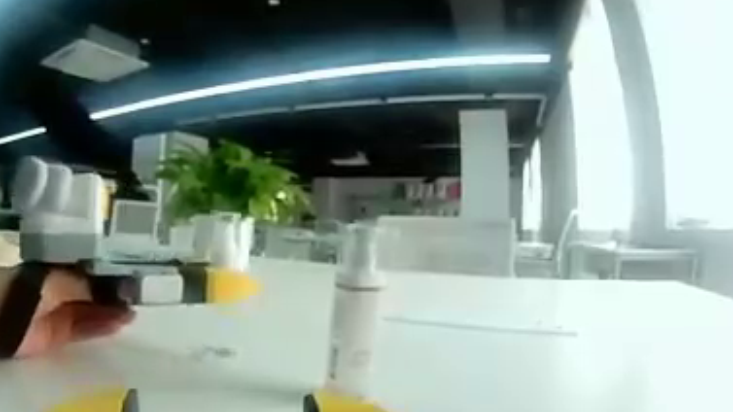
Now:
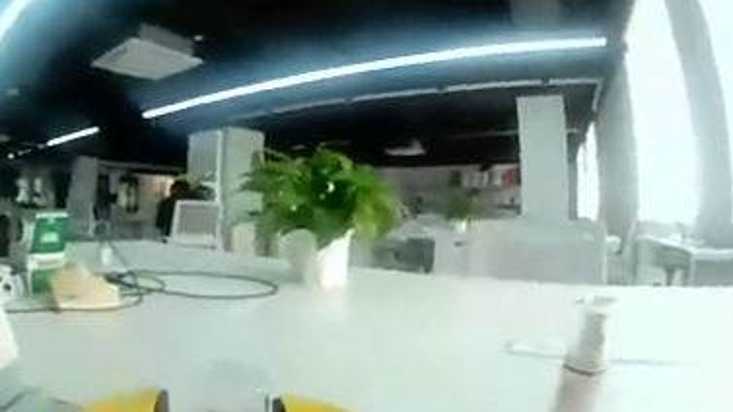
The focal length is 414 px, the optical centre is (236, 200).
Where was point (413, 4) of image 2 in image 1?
[355, 17]
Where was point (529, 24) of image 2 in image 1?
[473, 40]
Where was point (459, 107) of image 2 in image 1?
[402, 119]
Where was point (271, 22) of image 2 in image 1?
[216, 29]
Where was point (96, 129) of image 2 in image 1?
[43, 129]
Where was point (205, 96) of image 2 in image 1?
[150, 100]
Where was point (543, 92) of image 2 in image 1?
[486, 106]
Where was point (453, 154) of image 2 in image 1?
[397, 165]
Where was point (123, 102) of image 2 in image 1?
[71, 102]
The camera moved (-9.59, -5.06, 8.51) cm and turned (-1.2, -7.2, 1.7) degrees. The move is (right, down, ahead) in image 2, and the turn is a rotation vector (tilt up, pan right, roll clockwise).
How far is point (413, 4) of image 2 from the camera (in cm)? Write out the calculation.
In image 1: (355, 17)
Lens distortion: too large to triangulate
Depth ≈ 285.6 cm
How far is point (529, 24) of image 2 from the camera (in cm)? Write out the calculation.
In image 1: (473, 40)
Lens distortion: too large to triangulate
Depth ≈ 271.5 cm
